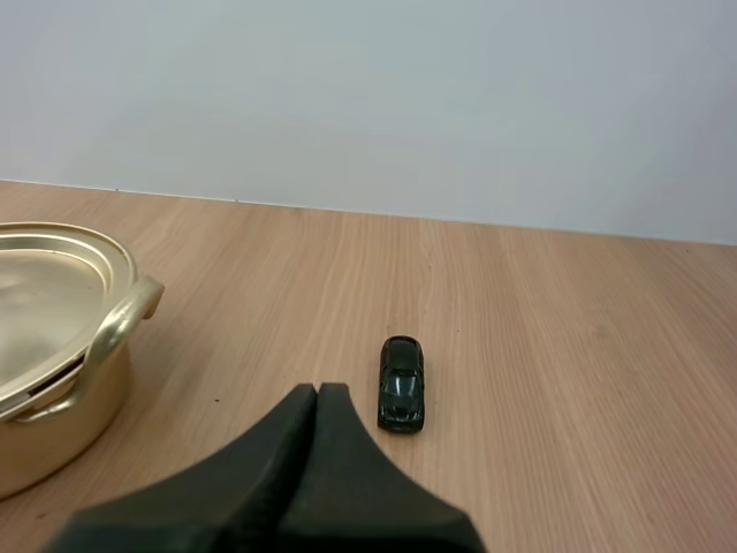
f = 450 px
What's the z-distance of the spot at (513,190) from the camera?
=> 461 mm
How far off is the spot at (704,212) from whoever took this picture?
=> 458 mm
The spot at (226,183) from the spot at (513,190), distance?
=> 306 mm
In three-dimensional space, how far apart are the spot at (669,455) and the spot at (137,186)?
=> 539 mm
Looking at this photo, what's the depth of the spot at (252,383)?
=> 285 mm
